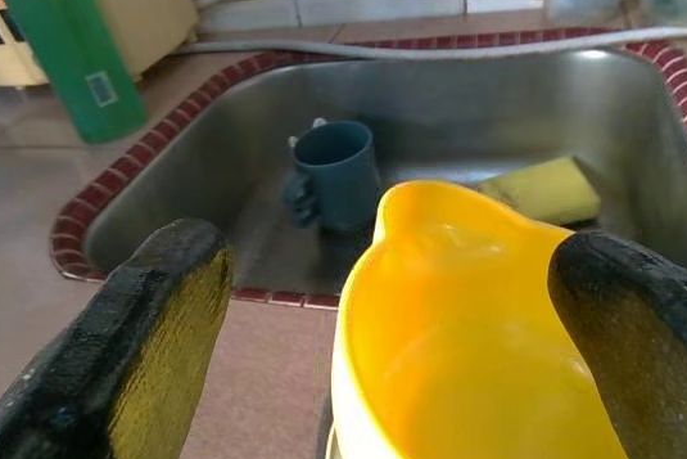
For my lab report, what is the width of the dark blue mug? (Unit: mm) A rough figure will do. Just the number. 83
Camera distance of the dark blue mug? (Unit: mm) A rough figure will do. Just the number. 497
